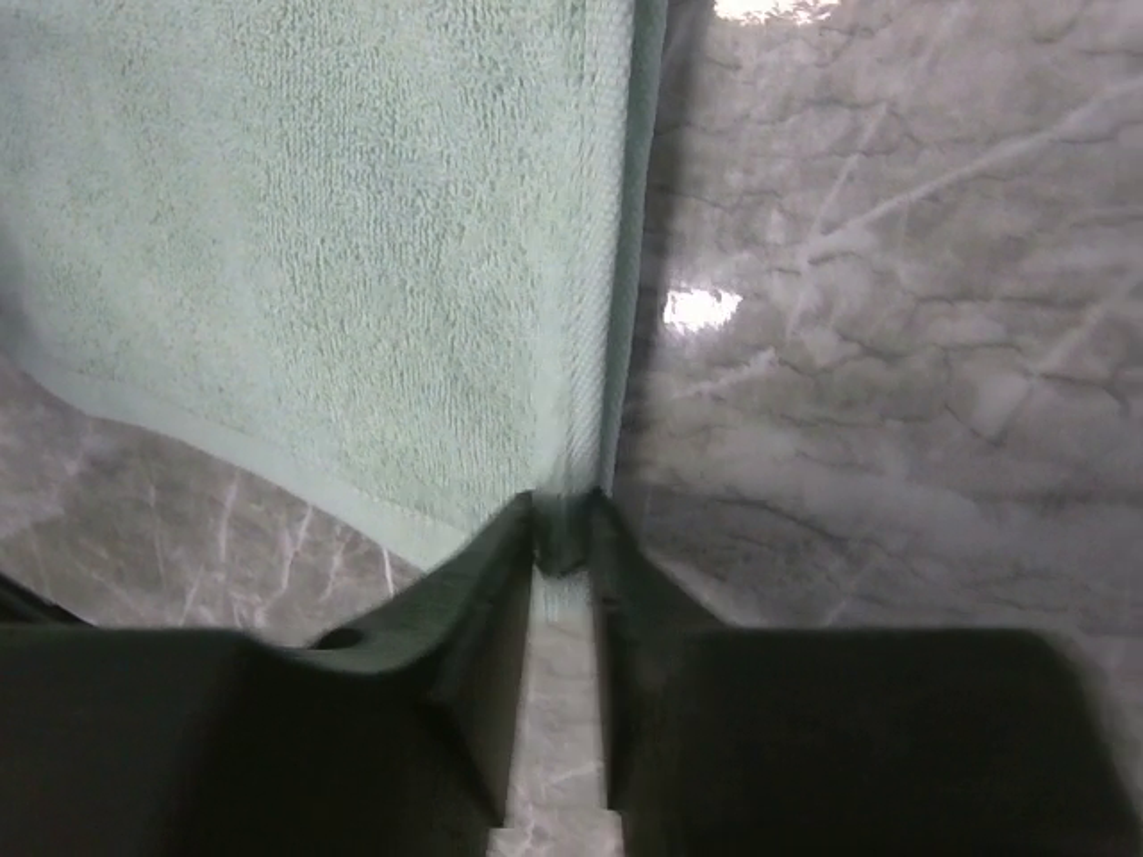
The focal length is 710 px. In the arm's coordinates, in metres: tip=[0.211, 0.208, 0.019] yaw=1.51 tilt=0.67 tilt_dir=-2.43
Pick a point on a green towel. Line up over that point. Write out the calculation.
Green towel: at (318, 240)
Going straight down, the gripper lands at: (560, 511)
Gap right in the image ≈ -0.064 m
Gap up in the image ≈ 0.052 m
Image right, in the arm's axes = (cos(yaw), sin(yaw)) = (cos(1.51), sin(1.51)) = (0.061, 0.998)
Image up, in the arm's axes = (-sin(yaw), cos(yaw)) = (-0.998, 0.061)
Move = gap right × image right + gap up × image up = -0.064 × (0.061, 0.998) + 0.052 × (-0.998, 0.061) = (-0.056, -0.061) m
New position = tip + move = (0.211, 0.208) + (-0.056, -0.061) = (0.155, 0.147) m
Distance to move = √((-0.056)² + (-0.061)²) = 0.083 m
Lined up before the move (within 0.02 m)? 0.083 ≥ 0.02, so no
